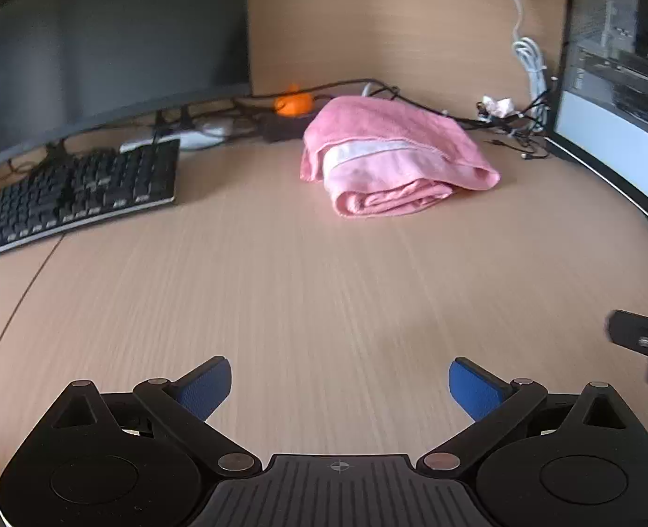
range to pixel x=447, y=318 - 238 mm.
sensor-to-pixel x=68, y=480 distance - 43 mm.
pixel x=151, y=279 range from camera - 276 mm.
